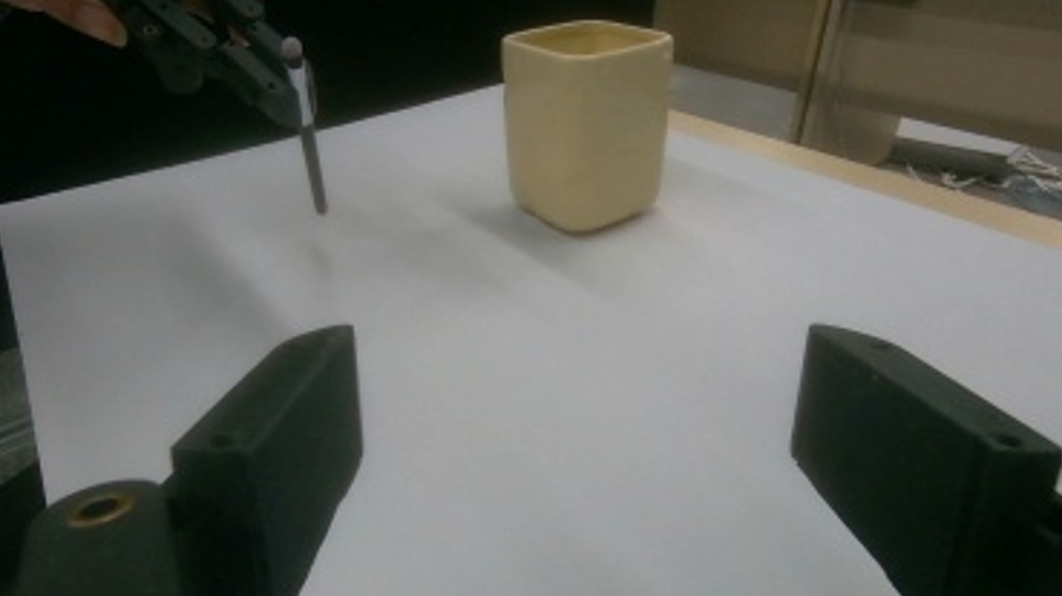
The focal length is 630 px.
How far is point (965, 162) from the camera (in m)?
1.498
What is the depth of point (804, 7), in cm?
137.8
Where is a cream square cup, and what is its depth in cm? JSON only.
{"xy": [585, 67], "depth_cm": 33.8}
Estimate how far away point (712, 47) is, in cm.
157.6
